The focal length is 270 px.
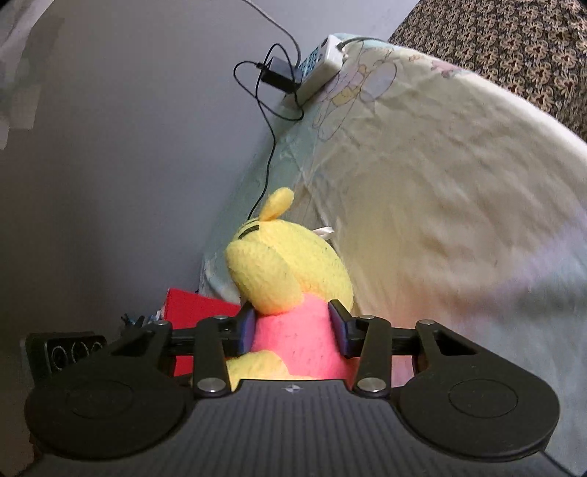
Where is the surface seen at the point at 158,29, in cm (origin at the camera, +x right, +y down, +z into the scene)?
(-29.9, -46.2, 41.6)

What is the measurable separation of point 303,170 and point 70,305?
1.329m

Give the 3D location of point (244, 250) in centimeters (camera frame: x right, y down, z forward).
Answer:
(-2.2, 0.4, 12.1)

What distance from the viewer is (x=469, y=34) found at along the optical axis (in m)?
0.296

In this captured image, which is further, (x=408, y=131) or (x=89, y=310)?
(x=89, y=310)

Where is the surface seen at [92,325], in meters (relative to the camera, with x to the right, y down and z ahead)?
(-1.076, 0.454, 1.124)

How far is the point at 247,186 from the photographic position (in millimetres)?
651

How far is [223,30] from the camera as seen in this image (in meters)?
0.454

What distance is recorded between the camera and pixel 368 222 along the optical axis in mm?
242

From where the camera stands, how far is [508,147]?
13.3 cm

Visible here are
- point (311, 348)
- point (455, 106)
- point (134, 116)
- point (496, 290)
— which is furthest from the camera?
point (134, 116)

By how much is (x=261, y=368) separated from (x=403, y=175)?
0.193m

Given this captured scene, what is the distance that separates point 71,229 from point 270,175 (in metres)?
0.757

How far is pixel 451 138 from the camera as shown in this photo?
17.9 cm

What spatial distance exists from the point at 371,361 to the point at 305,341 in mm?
39

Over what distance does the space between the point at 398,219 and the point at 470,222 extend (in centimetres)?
6.6

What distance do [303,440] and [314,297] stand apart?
0.288ft

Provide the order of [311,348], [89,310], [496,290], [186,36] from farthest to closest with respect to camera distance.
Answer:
1. [89,310]
2. [186,36]
3. [496,290]
4. [311,348]

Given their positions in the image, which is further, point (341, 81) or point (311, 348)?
point (341, 81)

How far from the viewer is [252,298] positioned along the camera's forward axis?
117mm

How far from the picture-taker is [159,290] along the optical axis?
1000 millimetres

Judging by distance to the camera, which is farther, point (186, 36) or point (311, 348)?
point (186, 36)

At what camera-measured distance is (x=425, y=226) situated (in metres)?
0.184
